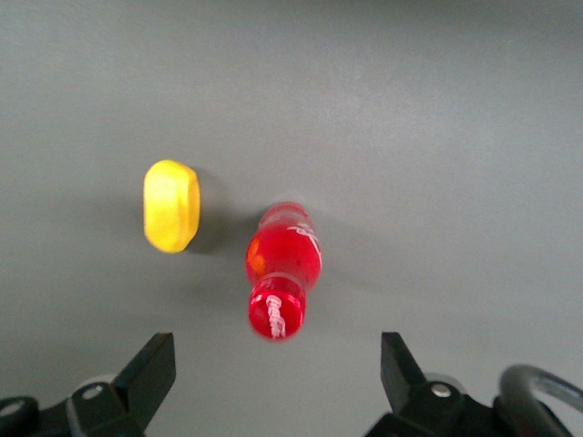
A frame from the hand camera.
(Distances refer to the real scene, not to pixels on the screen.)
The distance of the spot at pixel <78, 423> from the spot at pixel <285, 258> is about 12cm.
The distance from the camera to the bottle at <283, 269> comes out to 18cm.
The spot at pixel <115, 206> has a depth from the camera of 33cm.
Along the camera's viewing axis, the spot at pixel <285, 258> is 20cm out.
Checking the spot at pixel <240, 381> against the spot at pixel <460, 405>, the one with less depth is the spot at pixel <460, 405>.
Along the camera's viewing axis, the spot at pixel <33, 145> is 31cm out.
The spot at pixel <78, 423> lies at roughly 9cm from the camera.
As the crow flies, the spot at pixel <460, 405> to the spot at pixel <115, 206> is 32cm.
